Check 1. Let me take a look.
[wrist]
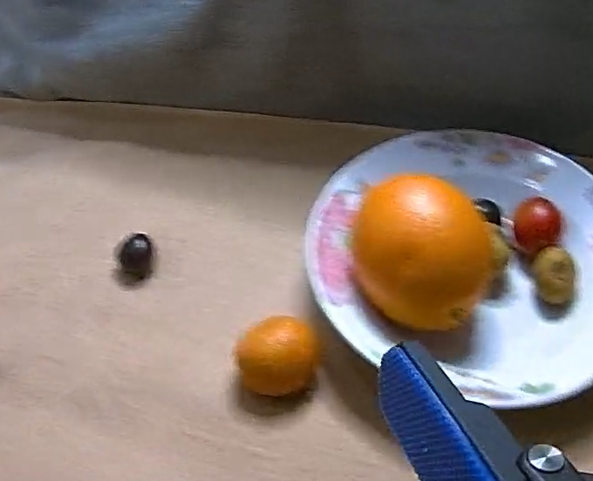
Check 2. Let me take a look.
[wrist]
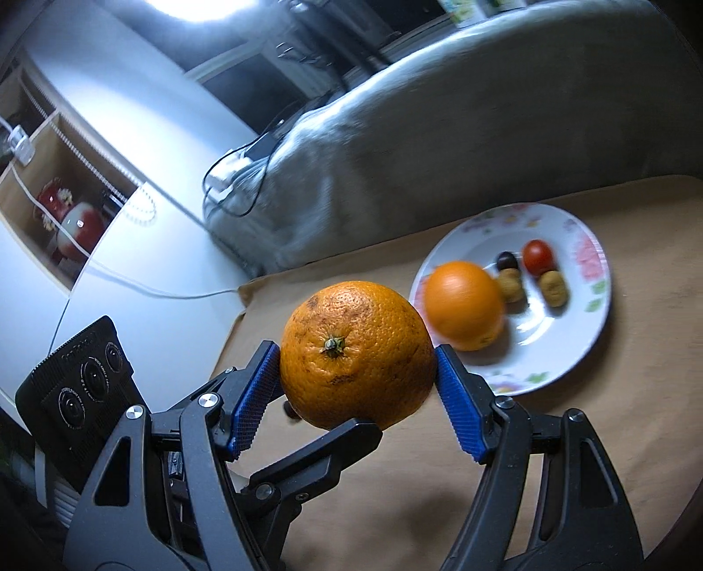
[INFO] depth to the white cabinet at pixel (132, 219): 43 cm.
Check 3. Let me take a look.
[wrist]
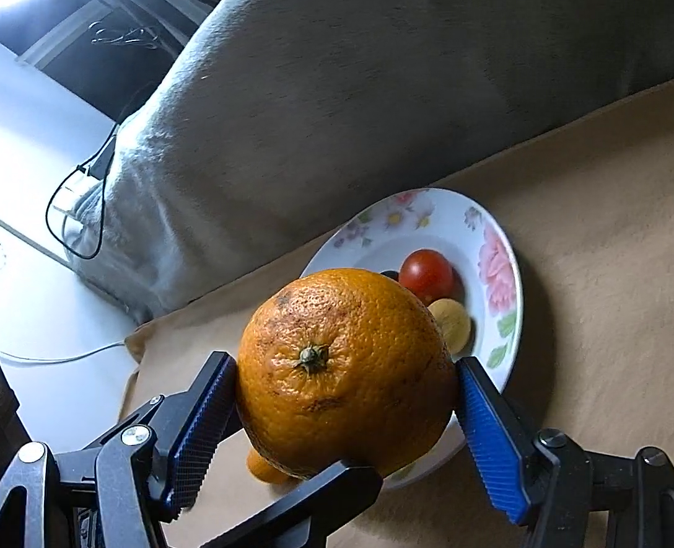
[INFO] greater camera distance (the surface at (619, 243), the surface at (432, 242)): The surface at (432, 242).
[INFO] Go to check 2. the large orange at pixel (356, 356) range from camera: 9 cm.
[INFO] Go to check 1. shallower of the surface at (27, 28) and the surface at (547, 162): The surface at (547, 162).
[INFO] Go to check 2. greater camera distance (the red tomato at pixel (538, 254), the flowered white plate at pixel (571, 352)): The red tomato.
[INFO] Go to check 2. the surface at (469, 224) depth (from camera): 25 cm.
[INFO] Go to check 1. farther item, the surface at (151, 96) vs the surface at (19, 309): The surface at (151, 96).
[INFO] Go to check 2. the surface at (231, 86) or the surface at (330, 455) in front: The surface at (330, 455).
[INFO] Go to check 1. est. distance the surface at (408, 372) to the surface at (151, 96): 32 cm.
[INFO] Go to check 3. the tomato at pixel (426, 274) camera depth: 19 cm.
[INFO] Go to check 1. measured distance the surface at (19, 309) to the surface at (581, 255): 31 cm.
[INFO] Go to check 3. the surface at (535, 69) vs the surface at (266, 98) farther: The surface at (266, 98).
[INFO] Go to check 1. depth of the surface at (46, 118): 41 cm.
